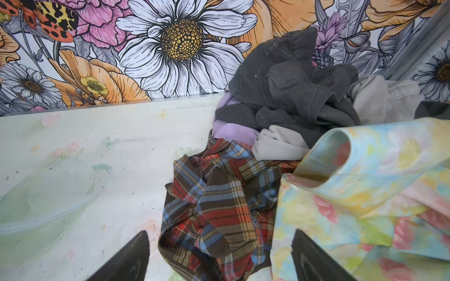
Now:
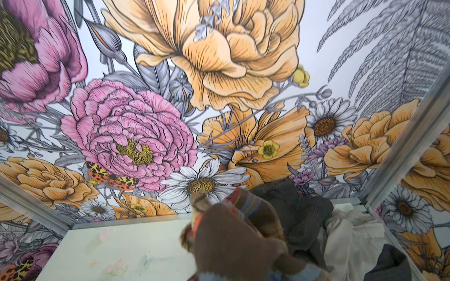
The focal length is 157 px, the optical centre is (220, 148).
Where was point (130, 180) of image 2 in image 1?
[63, 15]
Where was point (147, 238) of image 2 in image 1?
[111, 121]
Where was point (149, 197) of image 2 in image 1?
[106, 63]
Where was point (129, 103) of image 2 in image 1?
out of view
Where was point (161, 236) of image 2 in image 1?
[129, 118]
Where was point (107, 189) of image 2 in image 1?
[28, 36]
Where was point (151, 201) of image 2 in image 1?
[109, 71]
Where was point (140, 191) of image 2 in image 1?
[88, 46]
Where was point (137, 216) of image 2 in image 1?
[96, 103]
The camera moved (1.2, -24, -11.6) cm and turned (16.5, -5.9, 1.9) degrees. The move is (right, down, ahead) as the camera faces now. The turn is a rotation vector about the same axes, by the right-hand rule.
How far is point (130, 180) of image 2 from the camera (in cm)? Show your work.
Match in image 1: (63, 15)
Lens distortion: small, but non-square pixels can throw off triangulation
Depth by eye ≈ 52.5 cm
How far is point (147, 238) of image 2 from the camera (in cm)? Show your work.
Match in image 1: (111, 121)
Lens distortion: small, but non-square pixels can throw off triangulation
Depth by eye ≈ 57.5 cm
